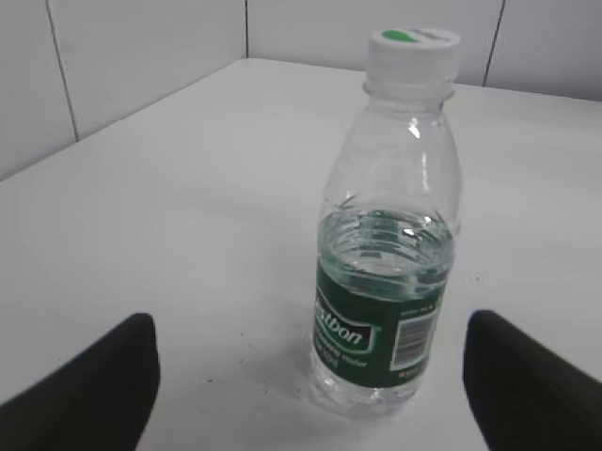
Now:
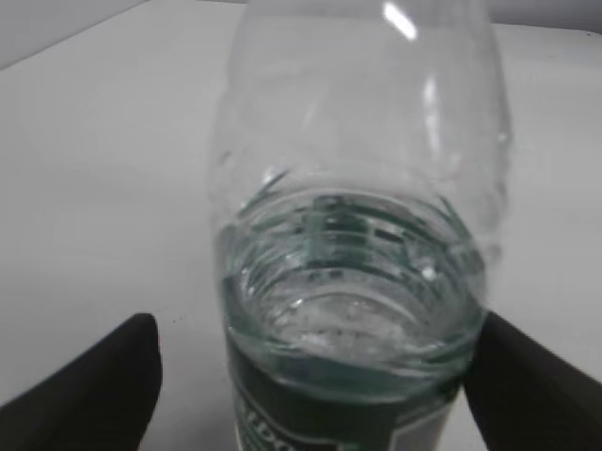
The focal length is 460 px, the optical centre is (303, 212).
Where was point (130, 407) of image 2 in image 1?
on the gripper
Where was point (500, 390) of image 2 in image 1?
on the gripper
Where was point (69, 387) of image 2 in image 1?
on the gripper
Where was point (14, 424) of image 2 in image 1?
on the gripper
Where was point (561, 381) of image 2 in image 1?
on the gripper
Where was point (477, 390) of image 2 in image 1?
on the gripper
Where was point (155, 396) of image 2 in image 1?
on the gripper
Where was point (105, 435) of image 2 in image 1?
on the gripper
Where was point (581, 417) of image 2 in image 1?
on the gripper
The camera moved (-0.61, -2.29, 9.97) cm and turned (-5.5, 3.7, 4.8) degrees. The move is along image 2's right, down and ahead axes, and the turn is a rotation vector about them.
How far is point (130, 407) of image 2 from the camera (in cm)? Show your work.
In image 1: it moves with the camera, so can't triangulate
Depth ≈ 10.1 cm
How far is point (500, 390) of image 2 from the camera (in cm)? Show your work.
In image 1: it moves with the camera, so can't triangulate
Depth ≈ 10.0 cm
